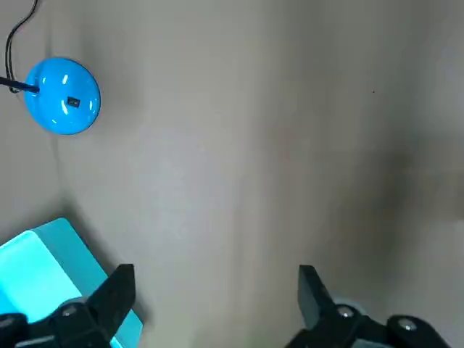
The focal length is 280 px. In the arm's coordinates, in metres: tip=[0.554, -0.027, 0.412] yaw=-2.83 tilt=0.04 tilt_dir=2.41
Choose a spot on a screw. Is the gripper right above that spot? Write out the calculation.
Screw: at (404, 322)
Where the gripper would land: (228, 169)
Gap right in the image ≈ 0.063 m
Gap up in the image ≈ 0.013 m (as if seen from straight overhead; perspective puts the point's pixel below the landing spot)
Image right, in the arm's axes = (cos(yaw), sin(yaw)) = (cos(-2.83), sin(-2.83)) = (-0.952, -0.307)
Image up, in the arm's axes = (-sin(yaw), cos(yaw)) = (0.307, -0.952)
Move = gap right * image right + gap up * image up = 0.063 * (-0.952, -0.307) + 0.013 * (0.307, -0.952) = (-0.056, -0.032) m
New position = tip + move = (0.554, -0.027) + (-0.056, -0.032) = (0.498, -0.059) m
Distance to move = sqrt((-0.056)^2 + (-0.032)^2) = 0.064 m
Lined up (within 0.02 m)? 0.064 >= 0.02, so no
